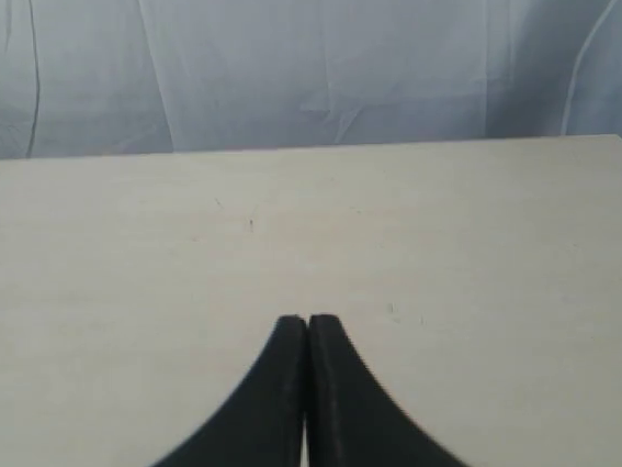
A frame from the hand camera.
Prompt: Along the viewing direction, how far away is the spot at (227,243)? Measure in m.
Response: I'd say 0.499 meters.

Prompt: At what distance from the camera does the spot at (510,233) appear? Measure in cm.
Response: Close to 49.0 centimeters.

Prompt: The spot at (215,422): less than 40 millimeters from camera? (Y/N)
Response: N

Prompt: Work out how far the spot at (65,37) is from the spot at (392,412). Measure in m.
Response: My estimate is 0.802 meters.

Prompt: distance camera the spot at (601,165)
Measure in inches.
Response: About 23.5 inches from the camera.

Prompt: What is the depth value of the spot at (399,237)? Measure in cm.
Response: The spot at (399,237) sits about 49.1 centimeters away.

